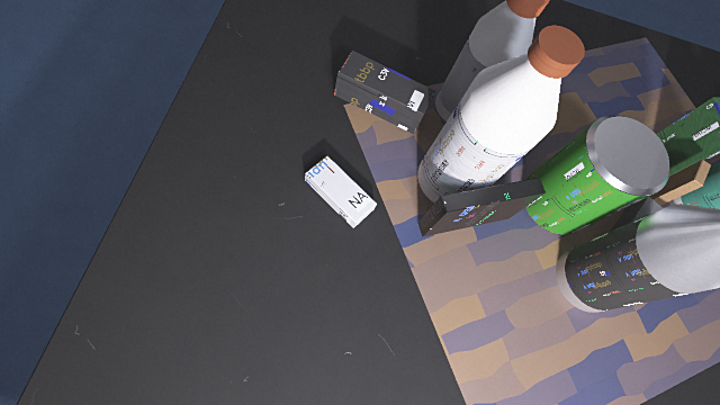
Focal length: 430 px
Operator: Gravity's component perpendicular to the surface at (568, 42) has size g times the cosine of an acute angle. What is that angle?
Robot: 0 deg
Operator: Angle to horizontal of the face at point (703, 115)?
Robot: 90 deg
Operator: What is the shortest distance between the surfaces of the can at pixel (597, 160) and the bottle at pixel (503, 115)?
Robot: 0.043 m
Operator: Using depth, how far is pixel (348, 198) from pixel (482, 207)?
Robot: 0.118 m
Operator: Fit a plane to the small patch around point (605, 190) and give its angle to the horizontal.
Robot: 90 deg
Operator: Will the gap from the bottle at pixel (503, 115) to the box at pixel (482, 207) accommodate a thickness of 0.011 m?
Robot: no
